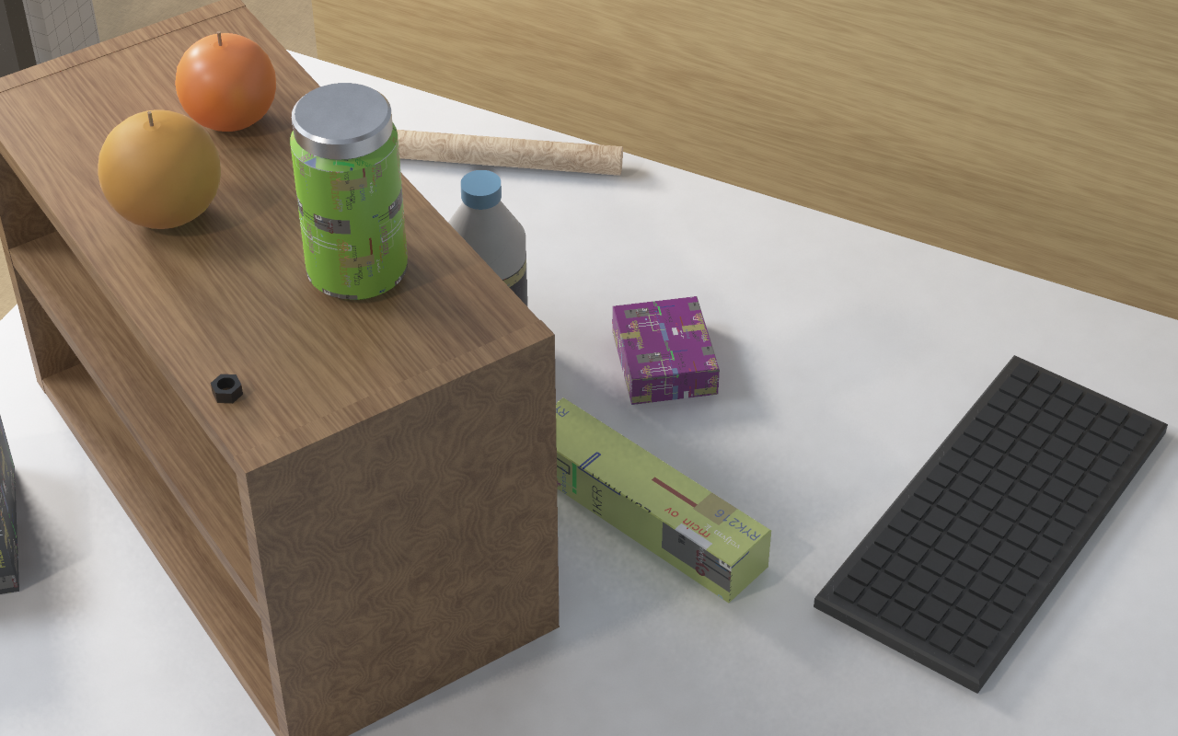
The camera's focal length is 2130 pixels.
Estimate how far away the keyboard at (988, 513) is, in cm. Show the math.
Physical size ≈ 13.3 cm
Endpoints: (923, 466), (1066, 570)
Size in pixels = √((1066 − 923)² + (570 − 466)²) = 177 px
Depth = focal length × physical size ÷ size in pixels = 2130 × 13.3 ÷ 177 = 160.1 cm
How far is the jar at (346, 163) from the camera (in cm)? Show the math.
Physical size ≈ 13.4 cm
Endpoints: (337, 83), (363, 298)
Size in pixels = √((363 − 337)² + (298 − 83)²) = 217 px
Depth = focal length × physical size ÷ size in pixels = 2130 × 13.4 ÷ 217 = 131.5 cm
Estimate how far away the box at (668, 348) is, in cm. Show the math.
Physical size ≈ 7.2 cm
Endpoints: (619, 355), (710, 344)
Size in pixels = √((710 − 619)² + (355 − 344)²) = 92 px
Depth = focal length × physical size ÷ size in pixels = 2130 × 7.2 ÷ 92 = 166.7 cm
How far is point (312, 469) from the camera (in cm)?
124.3
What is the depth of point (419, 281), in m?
1.328
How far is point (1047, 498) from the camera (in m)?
1.555
